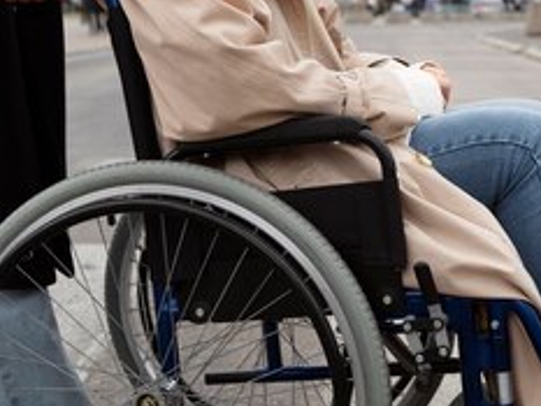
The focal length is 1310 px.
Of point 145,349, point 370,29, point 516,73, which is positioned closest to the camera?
point 145,349

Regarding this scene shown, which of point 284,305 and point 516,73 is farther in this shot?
point 516,73

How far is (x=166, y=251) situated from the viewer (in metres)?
2.23

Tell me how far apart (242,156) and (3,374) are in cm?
67

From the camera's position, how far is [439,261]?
6.98 feet

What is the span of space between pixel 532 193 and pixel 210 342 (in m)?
0.65

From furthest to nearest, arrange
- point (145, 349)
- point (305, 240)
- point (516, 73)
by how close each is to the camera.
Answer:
point (516, 73)
point (145, 349)
point (305, 240)

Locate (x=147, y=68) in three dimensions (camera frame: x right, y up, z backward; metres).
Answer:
(-0.20, 0.22, -2.19)

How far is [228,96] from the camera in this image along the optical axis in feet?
6.94

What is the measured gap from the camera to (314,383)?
98.5 inches

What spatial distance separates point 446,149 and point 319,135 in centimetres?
40

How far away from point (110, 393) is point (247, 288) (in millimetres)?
642

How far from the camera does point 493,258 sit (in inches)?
84.0

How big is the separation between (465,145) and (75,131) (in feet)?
29.0

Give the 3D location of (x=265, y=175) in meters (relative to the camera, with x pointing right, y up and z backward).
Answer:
(-0.01, 0.05, -2.21)

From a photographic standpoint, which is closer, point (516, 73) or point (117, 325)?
point (117, 325)

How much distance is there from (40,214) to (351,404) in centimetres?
60

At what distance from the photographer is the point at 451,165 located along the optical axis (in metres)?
2.42

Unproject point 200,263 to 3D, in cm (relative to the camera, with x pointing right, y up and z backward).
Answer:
(-11, -10, -220)

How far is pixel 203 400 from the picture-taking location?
2.51m

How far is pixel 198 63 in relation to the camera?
6.93 ft

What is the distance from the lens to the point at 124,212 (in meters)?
2.15

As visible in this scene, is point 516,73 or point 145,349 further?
point 516,73
